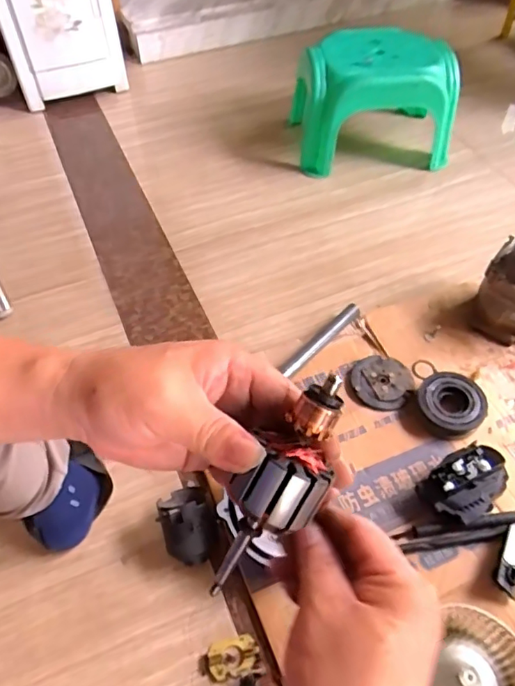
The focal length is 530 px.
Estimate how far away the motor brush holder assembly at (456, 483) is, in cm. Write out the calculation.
Edges: (438, 512), (499, 452)
True size: about 12.2 cm
Apparent size = sqrt((499 - 438)^2 + (512 - 452)^2) = 86 px
Depth = focal length * true size / apparent size = 530 * 12.2 / 86 = 75.2 cm
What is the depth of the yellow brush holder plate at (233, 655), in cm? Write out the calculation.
Edges: (207, 666), (260, 650)
True size: about 6.8 cm
Apparent size = sqrt((260 - 207)^2 + (666 - 650)^2) = 55 px
Depth = focal length * true size / apparent size = 530 * 6.8 / 55 = 65.5 cm
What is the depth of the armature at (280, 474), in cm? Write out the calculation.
Edges: (341, 382), (210, 592)
True size: about 12.5 cm
Apparent size = sqrt((341 - 210)^2 + (592 - 382)^2) = 248 px
Depth = focal length * true size / apparent size = 530 * 12.5 / 248 = 26.7 cm
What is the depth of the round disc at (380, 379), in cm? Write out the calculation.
Edges: (347, 383), (415, 383)
True size: about 11.2 cm
Apparent size = 415 - 347 = 68 px
Depth = focal length * true size / apparent size = 530 * 11.2 / 68 = 87.3 cm
